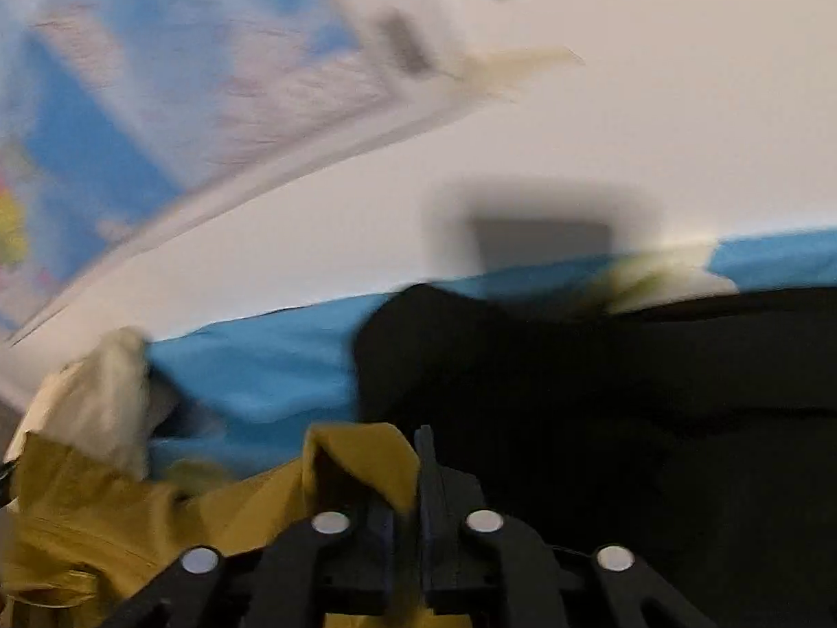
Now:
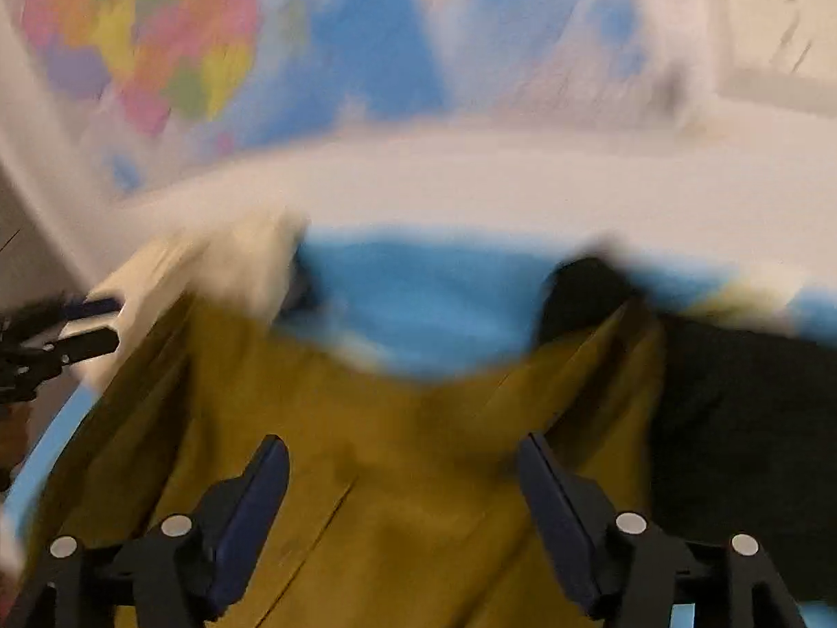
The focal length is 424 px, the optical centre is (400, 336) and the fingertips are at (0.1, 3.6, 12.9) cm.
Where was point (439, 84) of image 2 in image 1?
[154, 164]
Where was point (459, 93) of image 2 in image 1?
[174, 165]
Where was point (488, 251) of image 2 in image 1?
[318, 310]
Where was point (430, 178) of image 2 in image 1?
[210, 259]
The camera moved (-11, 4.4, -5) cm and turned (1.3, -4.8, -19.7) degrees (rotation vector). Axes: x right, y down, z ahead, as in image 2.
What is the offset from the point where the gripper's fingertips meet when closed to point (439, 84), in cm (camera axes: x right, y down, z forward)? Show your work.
Same point in image 1: (154, 164)
Lens distortion: too large to triangulate
Depth ~ 26.2 cm
Right of the camera ~ 2.7 cm
Down from the camera ~ -17.8 cm
Offset = (right, down, depth) - fingertips = (2.7, -17.8, 26.2) - (0.1, 3.6, 12.9) = (2.6, -21.4, 13.3) cm
Between the fingers? no
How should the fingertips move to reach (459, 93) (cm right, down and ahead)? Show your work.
Same point in image 1: (174, 165)
Lens distortion: too large to triangulate
Depth ~ 26.0 cm
Right of the camera ~ 4.1 cm
Down from the camera ~ -17.0 cm
Offset = (right, down, depth) - fingertips = (4.1, -17.0, 26.0) - (0.1, 3.6, 12.9) = (4.0, -20.6, 13.1) cm
Between the fingers? no
